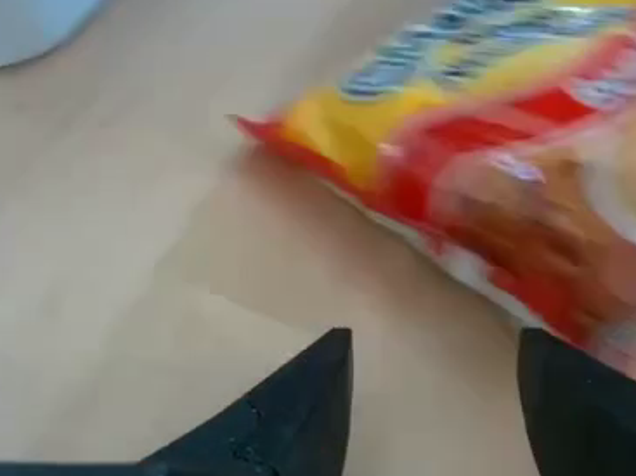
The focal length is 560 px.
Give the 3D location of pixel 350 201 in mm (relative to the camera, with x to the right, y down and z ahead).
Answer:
(9, -10, 151)

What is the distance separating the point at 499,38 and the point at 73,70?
123mm

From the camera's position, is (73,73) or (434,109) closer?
(434,109)

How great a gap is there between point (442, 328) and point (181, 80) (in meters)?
0.11

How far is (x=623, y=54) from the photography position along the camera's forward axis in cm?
13.8

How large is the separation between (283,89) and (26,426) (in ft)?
0.36

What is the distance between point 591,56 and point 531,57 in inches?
0.62

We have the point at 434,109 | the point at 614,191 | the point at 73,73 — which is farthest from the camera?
the point at 73,73

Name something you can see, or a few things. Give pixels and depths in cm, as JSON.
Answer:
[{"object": "packet", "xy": [584, 141], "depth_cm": 12.2}]

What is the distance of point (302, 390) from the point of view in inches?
3.03

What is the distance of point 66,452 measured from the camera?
0.12m

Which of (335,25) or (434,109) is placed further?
(335,25)

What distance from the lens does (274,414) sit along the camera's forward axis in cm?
7.0

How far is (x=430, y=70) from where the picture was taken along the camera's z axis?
0.473 feet

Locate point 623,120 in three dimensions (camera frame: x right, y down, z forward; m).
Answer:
(0.072, -0.028, 0.125)

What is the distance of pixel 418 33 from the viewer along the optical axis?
156 mm

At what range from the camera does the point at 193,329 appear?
13.6 centimetres

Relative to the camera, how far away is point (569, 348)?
3.54 inches
